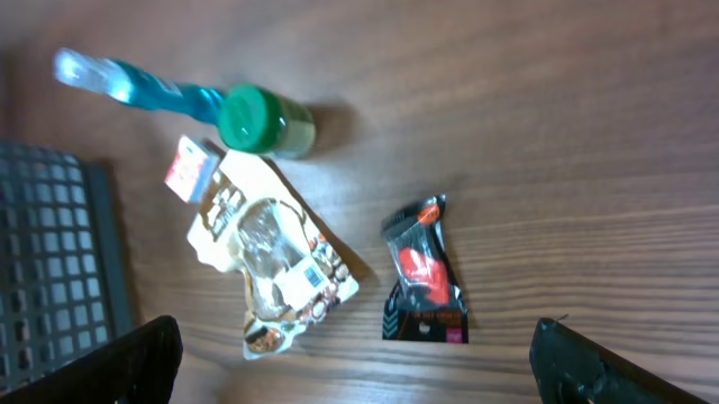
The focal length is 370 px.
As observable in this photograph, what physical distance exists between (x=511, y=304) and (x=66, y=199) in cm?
61.1

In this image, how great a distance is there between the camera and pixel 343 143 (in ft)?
1.284

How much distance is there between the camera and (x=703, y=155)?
256 millimetres

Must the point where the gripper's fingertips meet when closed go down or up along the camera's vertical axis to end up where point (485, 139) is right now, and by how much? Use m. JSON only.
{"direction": "up", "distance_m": 0.090}

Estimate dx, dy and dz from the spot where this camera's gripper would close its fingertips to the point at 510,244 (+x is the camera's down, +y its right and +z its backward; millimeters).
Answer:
(2, 134, -220)

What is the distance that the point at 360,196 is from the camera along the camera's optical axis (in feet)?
1.253

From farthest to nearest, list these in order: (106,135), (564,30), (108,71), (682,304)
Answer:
(106,135)
(108,71)
(564,30)
(682,304)

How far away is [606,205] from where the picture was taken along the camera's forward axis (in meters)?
0.282

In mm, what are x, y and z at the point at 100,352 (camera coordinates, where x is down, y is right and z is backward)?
(30, -50, -71)

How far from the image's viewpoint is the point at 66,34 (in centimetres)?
66.5

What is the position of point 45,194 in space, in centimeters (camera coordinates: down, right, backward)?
(-0.9, -44.0, -51.0)

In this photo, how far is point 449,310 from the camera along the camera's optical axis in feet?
1.091

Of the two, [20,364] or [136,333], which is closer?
[136,333]

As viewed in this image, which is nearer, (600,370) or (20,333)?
(600,370)

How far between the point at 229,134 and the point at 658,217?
1.203ft

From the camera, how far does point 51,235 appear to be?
19.73 inches

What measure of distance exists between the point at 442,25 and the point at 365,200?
18.4 cm

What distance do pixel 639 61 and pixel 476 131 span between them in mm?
127

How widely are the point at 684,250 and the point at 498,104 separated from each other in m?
0.175

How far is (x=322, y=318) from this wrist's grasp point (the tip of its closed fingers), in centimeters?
29.7

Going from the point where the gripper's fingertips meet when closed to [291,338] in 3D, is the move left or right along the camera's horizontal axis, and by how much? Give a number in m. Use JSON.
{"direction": "left", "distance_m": 0.069}

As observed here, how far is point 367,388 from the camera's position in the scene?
0.378 m

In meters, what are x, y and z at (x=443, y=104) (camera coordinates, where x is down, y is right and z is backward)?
(-0.090, 0.082, -0.342)

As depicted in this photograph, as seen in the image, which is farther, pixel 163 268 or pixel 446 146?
pixel 163 268

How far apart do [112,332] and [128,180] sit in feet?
0.760

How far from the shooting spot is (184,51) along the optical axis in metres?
0.512

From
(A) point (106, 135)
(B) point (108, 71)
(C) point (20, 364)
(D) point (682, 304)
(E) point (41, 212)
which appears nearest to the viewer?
(D) point (682, 304)
